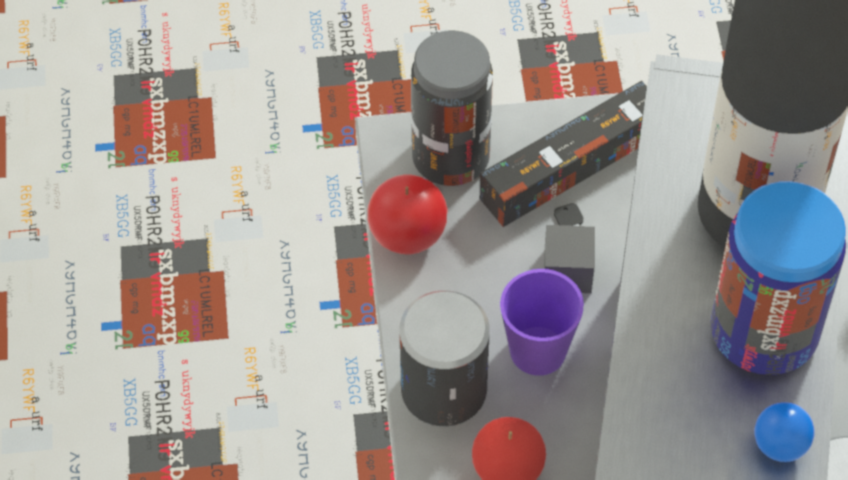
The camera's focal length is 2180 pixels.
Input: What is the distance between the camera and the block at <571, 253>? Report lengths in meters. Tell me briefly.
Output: Approximately 1.89 meters.
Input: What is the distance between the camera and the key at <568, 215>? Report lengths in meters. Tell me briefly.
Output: Approximately 1.96 meters.
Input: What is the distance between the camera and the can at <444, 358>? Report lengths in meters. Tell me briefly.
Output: Approximately 1.76 meters.
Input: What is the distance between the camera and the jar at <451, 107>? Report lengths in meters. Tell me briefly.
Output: Approximately 1.87 meters.
